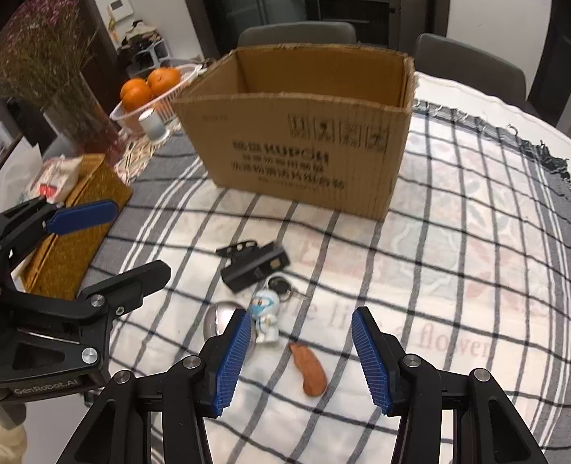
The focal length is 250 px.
Depth estimate for the spot at (305, 419), please.
Options: 176 millimeters | 105 millimeters
176 millimeters

depth check: the spot at (317, 446) beyond the spot at (313, 237)?
Options: Yes | No
No

Am I right that the spot at (137, 330) is closer to the camera than the spot at (184, 209), or not?
Options: Yes | No
Yes

How far back is the spot at (338, 459) relative to the spot at (391, 365), as seen by the camera?
Options: 78 millimeters | 164 millimeters
78 millimeters

If you measured straight from the spot at (184, 209) to the spot at (338, 459) with a ruler, what would you get?
Options: 746 millimeters | 1571 millimeters | 354 millimeters
354 millimeters

Give an estimate of the distance between the spot at (317, 446) and the spot at (313, 237).
Options: 118 millimeters | 217 millimeters | 728 millimeters | 397 millimeters
217 millimeters

How distant is the spot at (391, 365) from the spot at (137, 330)?
Options: 103 millimeters | 489 millimeters | 291 millimeters | 173 millimeters
291 millimeters

